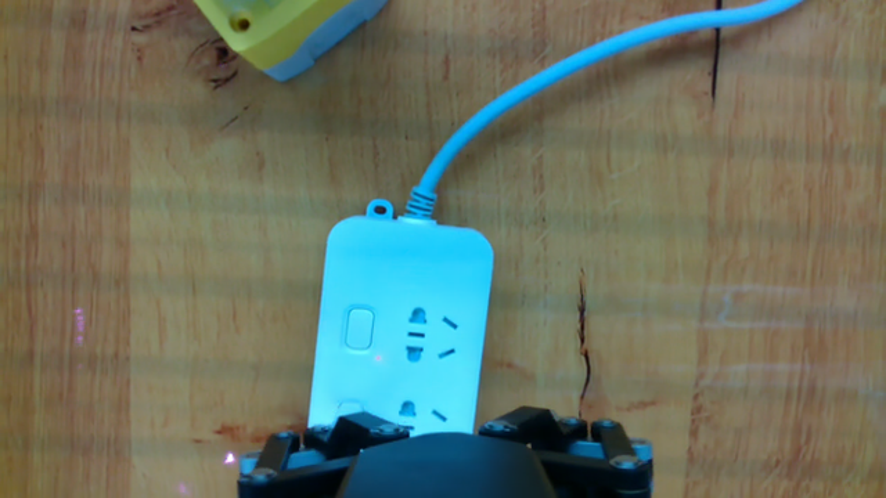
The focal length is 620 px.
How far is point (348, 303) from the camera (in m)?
0.27
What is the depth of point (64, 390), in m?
0.30
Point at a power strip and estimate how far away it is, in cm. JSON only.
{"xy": [407, 274], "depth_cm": 27.4}
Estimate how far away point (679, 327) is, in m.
0.31
